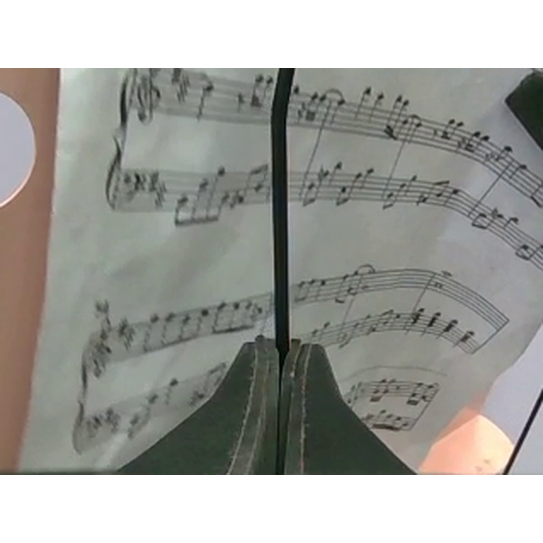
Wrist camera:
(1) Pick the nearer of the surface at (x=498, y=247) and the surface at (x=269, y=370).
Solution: surface at (x=269, y=370)
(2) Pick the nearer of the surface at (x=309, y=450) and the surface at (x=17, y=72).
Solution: surface at (x=309, y=450)
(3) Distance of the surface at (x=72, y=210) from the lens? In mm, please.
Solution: 127
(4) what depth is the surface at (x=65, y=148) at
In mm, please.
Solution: 120
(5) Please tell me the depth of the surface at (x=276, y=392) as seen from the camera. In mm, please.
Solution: 111
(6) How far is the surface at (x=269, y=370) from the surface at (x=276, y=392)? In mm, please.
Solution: 11
